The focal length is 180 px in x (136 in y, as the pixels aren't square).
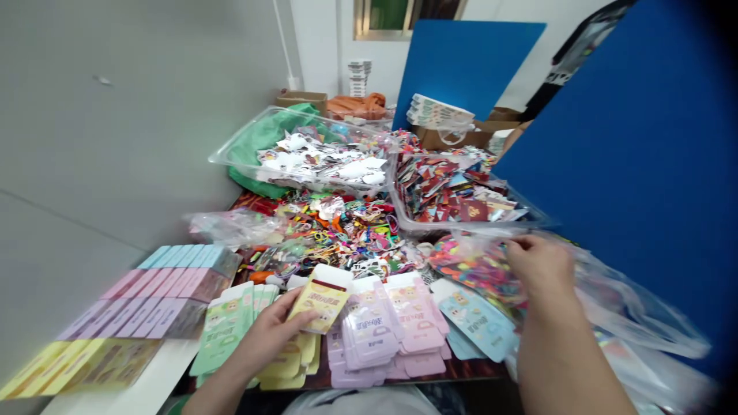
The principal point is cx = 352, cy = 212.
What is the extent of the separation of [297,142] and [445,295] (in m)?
0.67

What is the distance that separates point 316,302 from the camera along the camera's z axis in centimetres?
26.6

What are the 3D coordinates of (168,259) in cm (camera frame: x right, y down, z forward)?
(-37.7, 12.7, 37.0)

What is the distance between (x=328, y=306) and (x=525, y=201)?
0.56 meters

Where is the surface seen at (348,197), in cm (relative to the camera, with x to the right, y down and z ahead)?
(-1.1, -5.9, 54.7)

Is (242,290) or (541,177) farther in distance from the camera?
(541,177)

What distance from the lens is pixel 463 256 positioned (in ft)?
1.13

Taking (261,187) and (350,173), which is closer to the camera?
(350,173)

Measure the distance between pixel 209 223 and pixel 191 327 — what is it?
0.828 feet

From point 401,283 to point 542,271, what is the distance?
0.22 meters

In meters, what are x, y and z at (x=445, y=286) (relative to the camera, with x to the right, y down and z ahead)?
(0.189, 0.199, 0.365)

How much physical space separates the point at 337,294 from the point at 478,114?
1.40m

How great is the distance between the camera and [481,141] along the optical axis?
3.261 feet

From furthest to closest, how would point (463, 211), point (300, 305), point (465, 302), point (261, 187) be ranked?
point (261, 187) → point (463, 211) → point (465, 302) → point (300, 305)

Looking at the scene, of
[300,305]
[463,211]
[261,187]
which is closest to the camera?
[300,305]

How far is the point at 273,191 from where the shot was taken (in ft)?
1.99

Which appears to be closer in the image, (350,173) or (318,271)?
(318,271)

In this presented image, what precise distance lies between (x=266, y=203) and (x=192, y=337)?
0.46 m

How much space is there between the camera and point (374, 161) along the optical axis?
55.6 centimetres

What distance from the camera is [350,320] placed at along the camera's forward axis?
313 millimetres

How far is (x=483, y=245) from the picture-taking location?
0.36 metres

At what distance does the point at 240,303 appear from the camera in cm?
33.6

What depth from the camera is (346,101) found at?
56.85 inches
